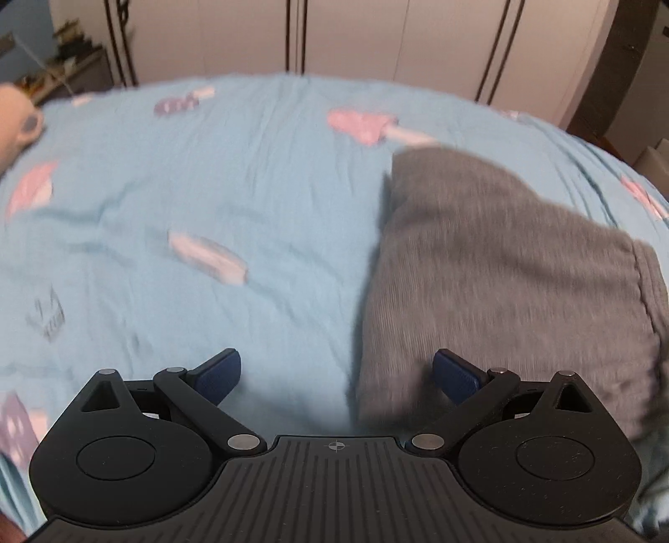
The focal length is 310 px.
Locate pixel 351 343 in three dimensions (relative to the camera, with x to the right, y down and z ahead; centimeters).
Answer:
(0.9, 4.7, 21.5)

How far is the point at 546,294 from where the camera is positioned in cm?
17.7

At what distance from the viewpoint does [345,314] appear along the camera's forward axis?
0.227 meters

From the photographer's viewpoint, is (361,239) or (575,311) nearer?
(575,311)

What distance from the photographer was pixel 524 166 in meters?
0.371

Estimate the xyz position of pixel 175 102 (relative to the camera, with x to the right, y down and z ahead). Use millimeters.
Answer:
(-266, -283, 403)

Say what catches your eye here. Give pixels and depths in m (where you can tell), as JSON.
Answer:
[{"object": "small crown doodle", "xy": [48, 317]}, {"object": "folded pants", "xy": [501, 284], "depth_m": 0.182}, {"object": "bed", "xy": [250, 200], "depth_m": 0.282}, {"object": "cluttered shelf", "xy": [70, 50]}]

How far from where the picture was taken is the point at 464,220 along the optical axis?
7.81 inches

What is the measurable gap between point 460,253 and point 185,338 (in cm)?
20.0

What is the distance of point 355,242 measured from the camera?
26.7 cm

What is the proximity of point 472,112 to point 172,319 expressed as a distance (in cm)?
53.2

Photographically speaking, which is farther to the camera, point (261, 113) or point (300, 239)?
point (261, 113)

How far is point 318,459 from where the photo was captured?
56 millimetres

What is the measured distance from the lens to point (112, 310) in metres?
0.208

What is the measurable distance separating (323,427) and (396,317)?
0.271 feet

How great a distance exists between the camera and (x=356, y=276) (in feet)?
0.812

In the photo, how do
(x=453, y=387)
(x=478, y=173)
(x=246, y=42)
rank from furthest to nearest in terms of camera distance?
(x=246, y=42)
(x=478, y=173)
(x=453, y=387)

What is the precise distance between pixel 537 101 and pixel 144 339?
1.571m
